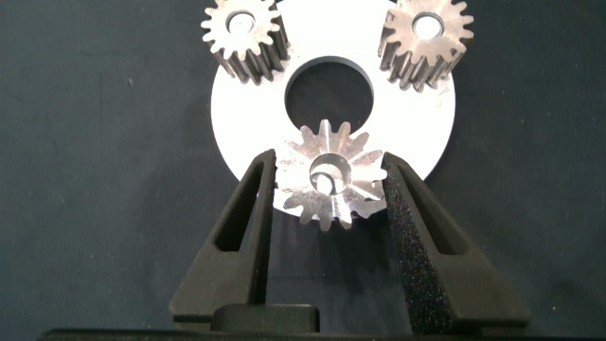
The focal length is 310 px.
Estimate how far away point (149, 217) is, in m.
0.181
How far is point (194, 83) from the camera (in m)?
0.191
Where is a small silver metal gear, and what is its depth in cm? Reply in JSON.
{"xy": [331, 174], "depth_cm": 12.1}
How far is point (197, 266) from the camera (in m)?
0.072
